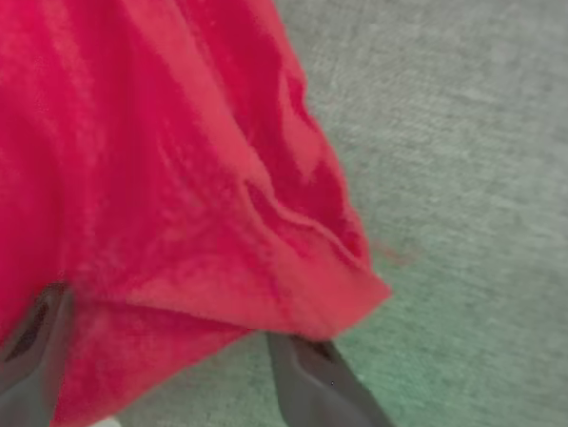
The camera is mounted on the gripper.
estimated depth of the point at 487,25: 0.118 meters
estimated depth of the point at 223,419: 0.120 meters
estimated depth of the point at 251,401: 0.120 meters
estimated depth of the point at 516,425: 0.128 meters
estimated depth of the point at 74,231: 0.099 meters
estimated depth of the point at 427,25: 0.117 meters
